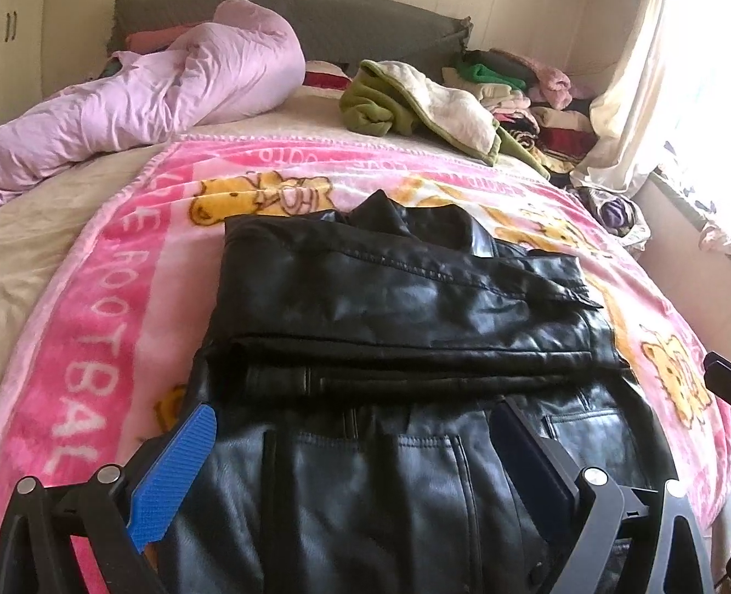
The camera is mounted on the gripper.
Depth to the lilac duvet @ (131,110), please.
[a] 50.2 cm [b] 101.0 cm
a
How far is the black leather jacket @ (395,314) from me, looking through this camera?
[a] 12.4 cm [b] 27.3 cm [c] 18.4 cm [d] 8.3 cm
b
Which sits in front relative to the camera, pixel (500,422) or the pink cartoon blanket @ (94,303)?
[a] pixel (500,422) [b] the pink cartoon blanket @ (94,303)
a
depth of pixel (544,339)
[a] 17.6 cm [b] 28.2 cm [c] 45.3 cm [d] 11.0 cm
b
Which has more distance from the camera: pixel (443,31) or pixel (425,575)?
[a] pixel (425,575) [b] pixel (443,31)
b
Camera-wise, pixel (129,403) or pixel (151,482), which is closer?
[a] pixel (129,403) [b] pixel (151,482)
b
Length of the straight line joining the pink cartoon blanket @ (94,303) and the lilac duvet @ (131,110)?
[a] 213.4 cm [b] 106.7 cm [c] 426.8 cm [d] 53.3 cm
d
